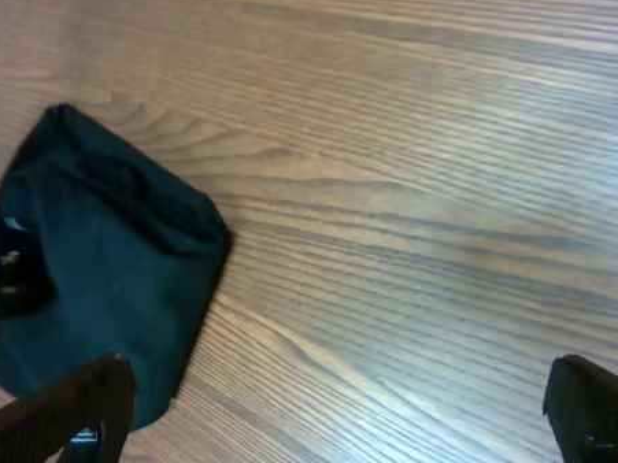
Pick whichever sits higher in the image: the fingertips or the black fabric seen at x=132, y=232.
the black fabric seen at x=132, y=232
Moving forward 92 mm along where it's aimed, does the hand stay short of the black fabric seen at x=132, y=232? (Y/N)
Y
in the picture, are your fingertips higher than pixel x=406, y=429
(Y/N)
Y
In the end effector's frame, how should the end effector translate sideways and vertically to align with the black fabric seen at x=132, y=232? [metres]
left: 0.14 m; down: 0.07 m
